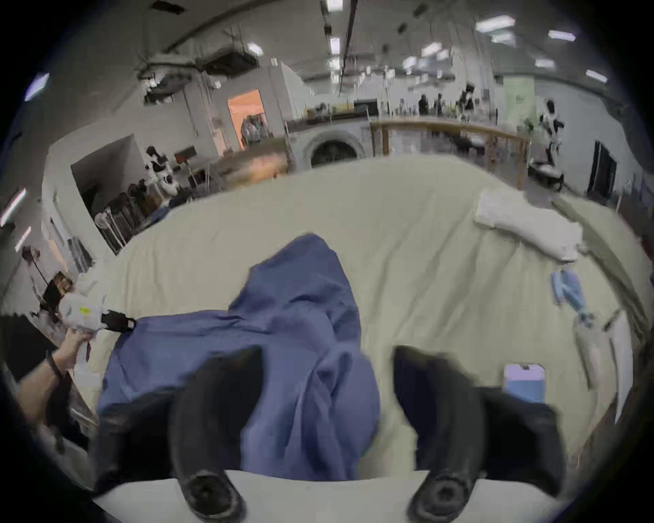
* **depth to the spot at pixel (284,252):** 35.2 centimeters
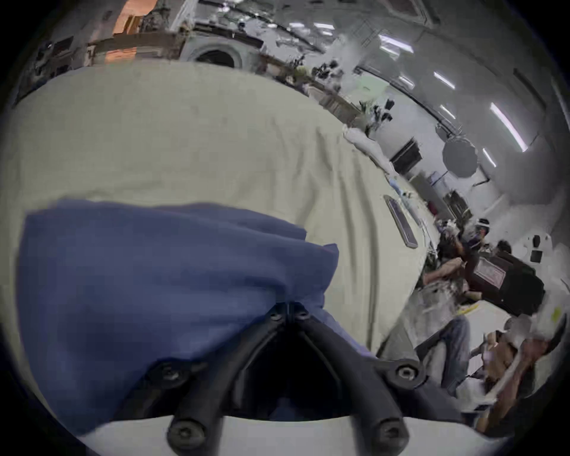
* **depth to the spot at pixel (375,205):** 32.5 centimeters
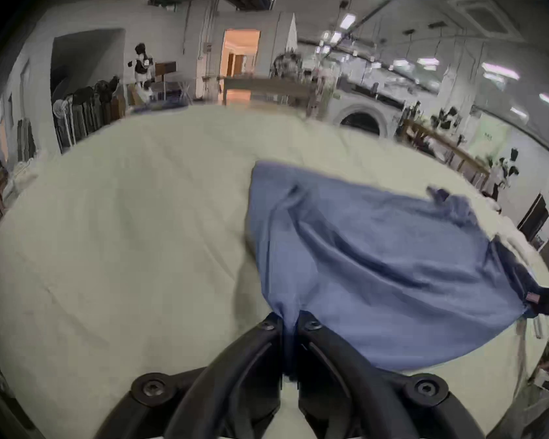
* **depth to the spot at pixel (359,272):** 16.0 centimeters
